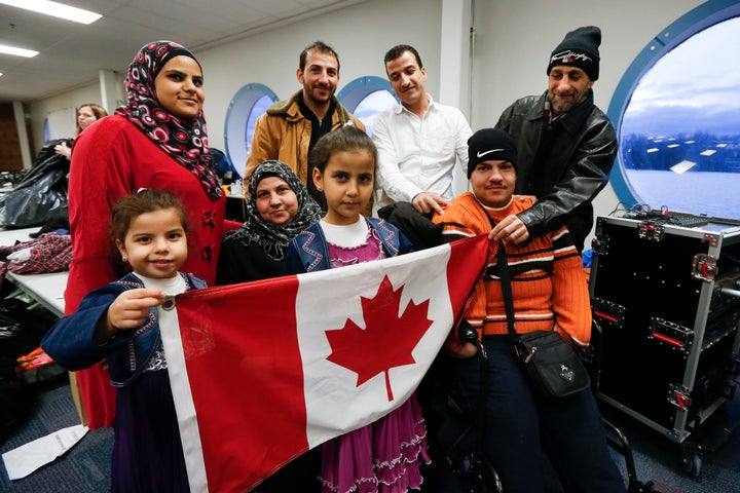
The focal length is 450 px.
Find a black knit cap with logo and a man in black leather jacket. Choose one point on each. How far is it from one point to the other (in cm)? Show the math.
Black knit cap with logo: pixel (579, 50), depth: about 164.9 cm
Man in black leather jacket: pixel (561, 145), depth: about 182.3 cm
Difference across the image: about 30.7 cm
Depth difference = 182.3 - 164.9 = 17.4 cm
Straight-line distance = sqrt(difference across the image^2 + depth difference^2) = sqrt(30.7^2 + 17.4^2) = 35.3 cm
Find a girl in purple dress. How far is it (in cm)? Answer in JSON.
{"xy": [136, 341], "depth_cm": 112.7}
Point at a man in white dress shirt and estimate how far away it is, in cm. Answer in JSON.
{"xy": [417, 139], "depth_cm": 218.6}
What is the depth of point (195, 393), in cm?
107.1
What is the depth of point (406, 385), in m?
1.374
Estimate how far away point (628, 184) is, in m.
2.959
